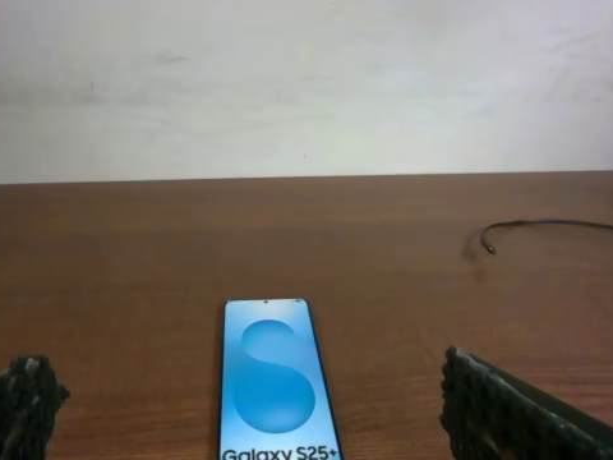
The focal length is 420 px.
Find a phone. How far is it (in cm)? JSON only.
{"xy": [276, 421], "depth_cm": 27.0}
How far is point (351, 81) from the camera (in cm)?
56.9
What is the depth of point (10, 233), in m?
0.49
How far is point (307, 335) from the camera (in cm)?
33.8
